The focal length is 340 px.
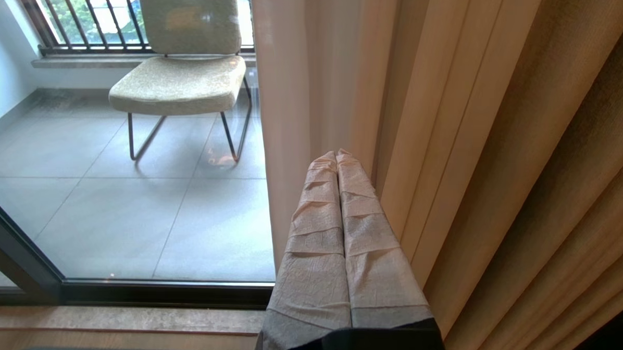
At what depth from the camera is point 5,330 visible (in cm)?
108.9

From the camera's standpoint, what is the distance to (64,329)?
109.8 cm

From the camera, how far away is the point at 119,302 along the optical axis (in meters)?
1.18

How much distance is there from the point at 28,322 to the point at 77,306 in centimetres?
14.2

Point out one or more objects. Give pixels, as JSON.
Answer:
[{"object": "curtains", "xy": [468, 145]}]

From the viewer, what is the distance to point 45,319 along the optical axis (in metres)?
1.12

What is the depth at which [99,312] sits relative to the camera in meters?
1.15

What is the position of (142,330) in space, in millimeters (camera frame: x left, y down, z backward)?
(560, 517, -1109)

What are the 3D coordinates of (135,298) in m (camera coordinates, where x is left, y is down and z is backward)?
(0.619, 0.434, -1.177)

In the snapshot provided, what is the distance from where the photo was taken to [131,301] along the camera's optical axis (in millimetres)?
1181

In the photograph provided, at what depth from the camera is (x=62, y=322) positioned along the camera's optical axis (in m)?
1.11

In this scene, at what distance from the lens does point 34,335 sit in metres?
1.08
